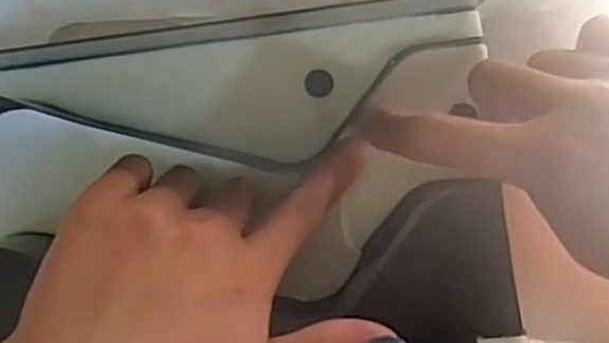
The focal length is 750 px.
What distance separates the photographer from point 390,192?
0.30 m

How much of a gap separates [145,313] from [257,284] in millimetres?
41

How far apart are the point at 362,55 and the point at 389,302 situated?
0.326 ft

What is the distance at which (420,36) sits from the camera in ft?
0.99

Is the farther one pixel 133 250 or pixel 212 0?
pixel 212 0

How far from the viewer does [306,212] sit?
0.904 ft

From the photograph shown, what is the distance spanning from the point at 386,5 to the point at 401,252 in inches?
3.90

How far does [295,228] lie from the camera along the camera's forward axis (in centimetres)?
27.1

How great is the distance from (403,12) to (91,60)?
0.13m

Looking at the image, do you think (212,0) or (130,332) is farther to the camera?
(212,0)

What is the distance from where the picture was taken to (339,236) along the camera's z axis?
305mm

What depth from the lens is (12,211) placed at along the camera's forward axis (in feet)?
0.99

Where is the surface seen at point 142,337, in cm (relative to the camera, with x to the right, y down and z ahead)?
(-4.7, 4.8, 21.9)

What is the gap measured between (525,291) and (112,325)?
163 millimetres

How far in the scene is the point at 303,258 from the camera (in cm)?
30.5

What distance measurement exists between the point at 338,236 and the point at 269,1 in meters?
0.10

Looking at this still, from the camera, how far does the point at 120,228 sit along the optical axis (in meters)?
0.24

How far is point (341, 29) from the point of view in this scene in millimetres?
303

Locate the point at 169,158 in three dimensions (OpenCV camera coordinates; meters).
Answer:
(-0.052, -0.005, 0.285)

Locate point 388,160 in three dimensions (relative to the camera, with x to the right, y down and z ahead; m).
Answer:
(0.032, -0.005, 0.302)
